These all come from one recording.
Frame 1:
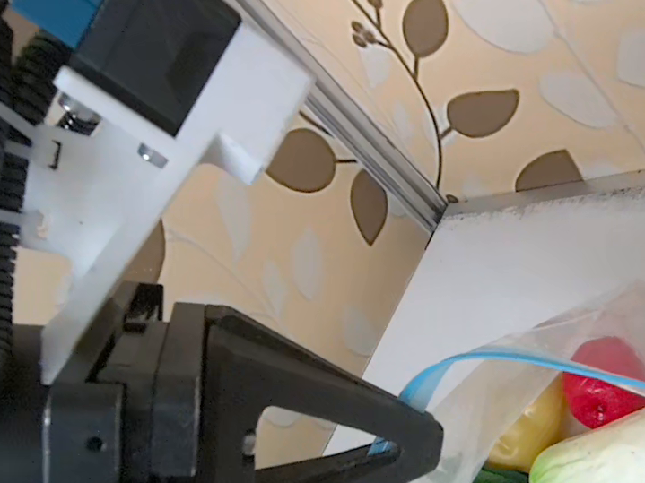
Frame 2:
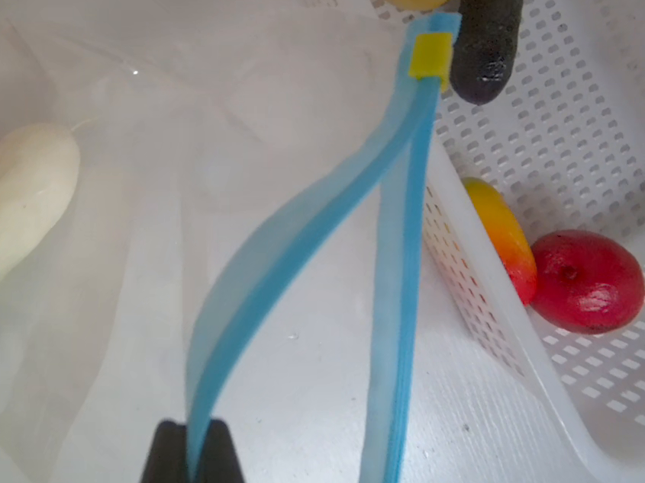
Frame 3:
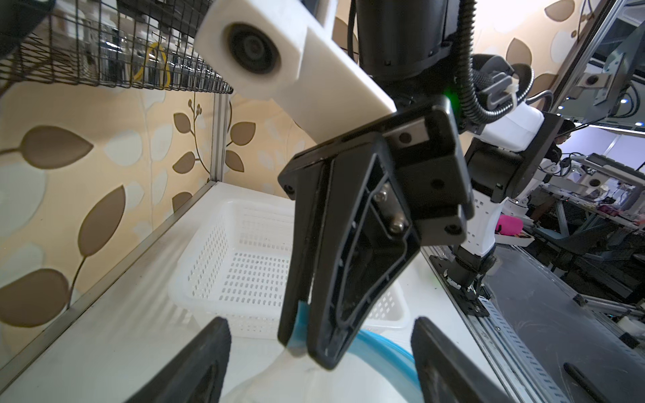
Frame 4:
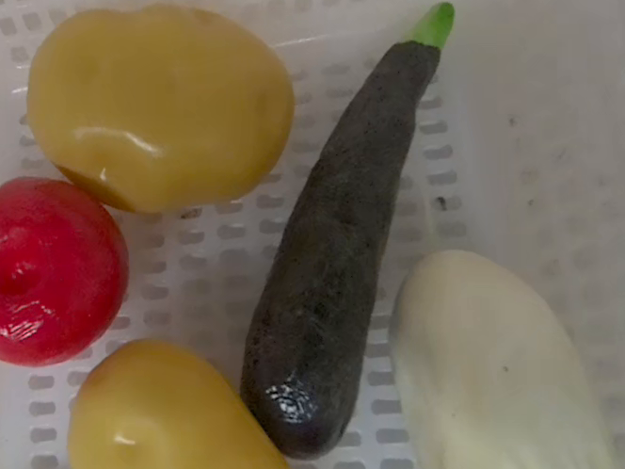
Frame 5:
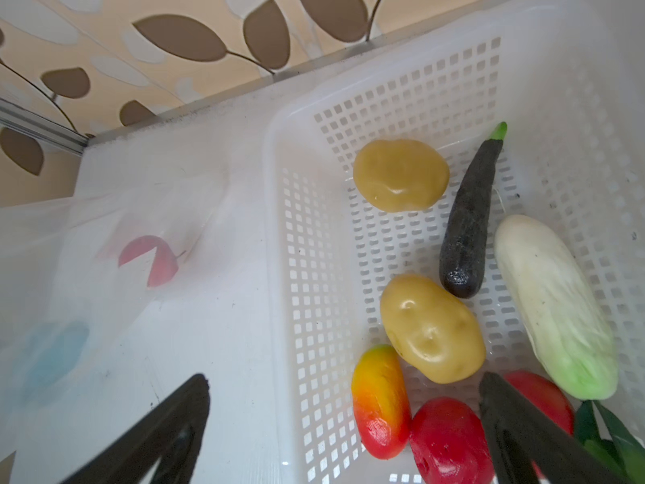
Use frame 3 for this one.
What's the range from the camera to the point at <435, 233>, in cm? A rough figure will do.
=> 12 centimetres
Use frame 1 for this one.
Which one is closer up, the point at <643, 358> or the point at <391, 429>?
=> the point at <391, 429>
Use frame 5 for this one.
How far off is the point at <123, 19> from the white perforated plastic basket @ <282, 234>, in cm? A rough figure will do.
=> 39 centimetres
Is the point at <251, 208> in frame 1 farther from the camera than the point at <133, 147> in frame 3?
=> yep
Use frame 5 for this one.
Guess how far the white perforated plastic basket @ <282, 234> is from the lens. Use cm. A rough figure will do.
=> 23 centimetres
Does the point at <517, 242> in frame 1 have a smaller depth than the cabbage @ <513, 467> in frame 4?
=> nope
